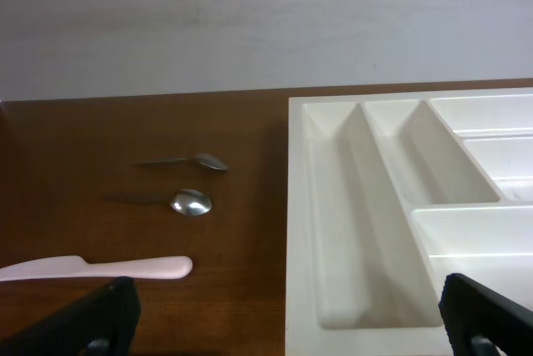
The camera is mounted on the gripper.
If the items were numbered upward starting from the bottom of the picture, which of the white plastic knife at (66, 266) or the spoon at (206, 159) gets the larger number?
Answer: The spoon.
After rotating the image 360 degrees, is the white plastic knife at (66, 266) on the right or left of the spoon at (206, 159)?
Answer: Left.
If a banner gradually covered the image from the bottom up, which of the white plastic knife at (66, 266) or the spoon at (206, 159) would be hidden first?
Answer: The white plastic knife.
